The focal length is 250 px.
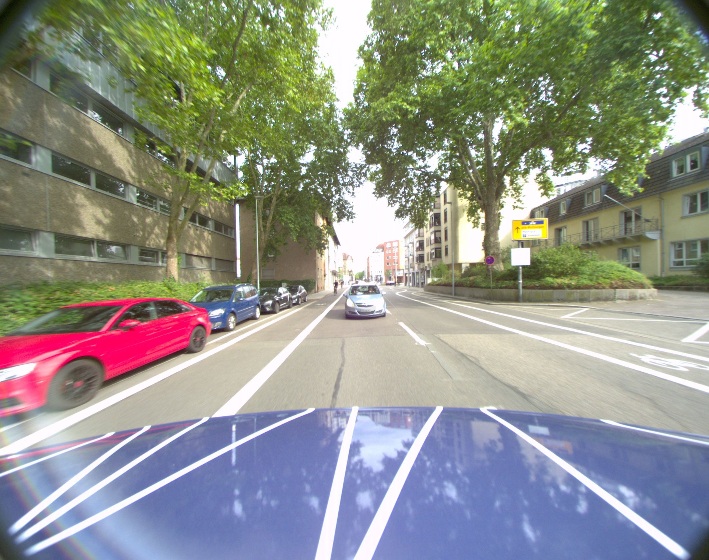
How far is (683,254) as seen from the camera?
17.9m

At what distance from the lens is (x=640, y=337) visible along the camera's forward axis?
710 centimetres

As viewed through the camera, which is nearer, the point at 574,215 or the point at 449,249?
the point at 574,215

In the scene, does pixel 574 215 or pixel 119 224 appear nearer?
pixel 119 224

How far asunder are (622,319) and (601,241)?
1808 centimetres

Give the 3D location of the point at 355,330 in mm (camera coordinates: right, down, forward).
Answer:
(-28, 1663, 8598)

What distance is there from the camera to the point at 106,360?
3862 mm

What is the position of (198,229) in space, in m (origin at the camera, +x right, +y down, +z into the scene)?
(-13.73, -4.66, 21.70)

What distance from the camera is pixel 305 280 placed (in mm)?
28347

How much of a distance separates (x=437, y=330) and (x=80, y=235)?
17385 mm

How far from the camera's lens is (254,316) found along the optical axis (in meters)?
10.9

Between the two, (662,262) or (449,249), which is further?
(449,249)

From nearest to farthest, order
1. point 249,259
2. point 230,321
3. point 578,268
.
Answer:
point 230,321 → point 578,268 → point 249,259

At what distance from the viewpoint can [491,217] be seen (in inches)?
763

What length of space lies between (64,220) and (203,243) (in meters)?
10.6

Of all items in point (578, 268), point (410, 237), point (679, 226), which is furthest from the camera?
point (410, 237)

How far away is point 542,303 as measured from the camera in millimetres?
14401

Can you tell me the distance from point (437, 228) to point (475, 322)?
3061 cm

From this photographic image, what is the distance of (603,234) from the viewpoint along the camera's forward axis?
2345 centimetres

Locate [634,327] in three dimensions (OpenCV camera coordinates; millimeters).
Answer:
(9335, 1507, 8351)

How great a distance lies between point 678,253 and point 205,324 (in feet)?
104

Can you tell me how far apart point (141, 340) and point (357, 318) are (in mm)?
6522

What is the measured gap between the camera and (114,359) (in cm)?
399
